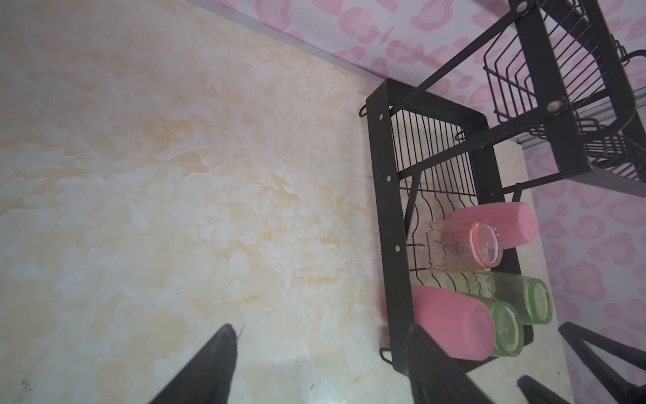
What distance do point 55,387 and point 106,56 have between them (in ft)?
1.030

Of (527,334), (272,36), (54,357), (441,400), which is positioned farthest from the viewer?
(527,334)

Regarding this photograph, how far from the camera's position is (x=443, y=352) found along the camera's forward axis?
7.6 centimetres

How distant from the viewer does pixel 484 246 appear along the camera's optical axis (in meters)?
0.338

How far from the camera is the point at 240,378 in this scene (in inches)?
10.38

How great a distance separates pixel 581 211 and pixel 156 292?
93.8 centimetres

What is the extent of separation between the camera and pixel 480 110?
619mm

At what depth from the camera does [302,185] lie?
35.0 centimetres

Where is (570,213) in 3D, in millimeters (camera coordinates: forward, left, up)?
(654, -667, -28)

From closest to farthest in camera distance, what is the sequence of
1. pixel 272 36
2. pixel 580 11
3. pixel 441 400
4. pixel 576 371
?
1. pixel 441 400
2. pixel 580 11
3. pixel 272 36
4. pixel 576 371

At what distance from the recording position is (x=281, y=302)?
30.1 cm

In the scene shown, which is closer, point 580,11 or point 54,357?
point 54,357

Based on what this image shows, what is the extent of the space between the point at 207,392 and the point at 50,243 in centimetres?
26.3

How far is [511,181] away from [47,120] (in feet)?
2.865

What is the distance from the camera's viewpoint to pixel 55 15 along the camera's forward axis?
25.4 centimetres

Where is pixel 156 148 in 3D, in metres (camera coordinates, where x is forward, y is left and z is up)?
(0.272, 0.193, 0.057)

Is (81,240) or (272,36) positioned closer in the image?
(81,240)

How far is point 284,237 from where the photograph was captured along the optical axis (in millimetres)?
321

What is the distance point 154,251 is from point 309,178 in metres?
0.208

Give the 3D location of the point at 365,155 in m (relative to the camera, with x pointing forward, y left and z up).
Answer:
(0.418, -0.072, 0.075)

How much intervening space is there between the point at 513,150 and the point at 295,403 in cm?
78.6

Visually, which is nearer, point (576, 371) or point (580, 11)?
point (580, 11)

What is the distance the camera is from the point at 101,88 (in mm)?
260
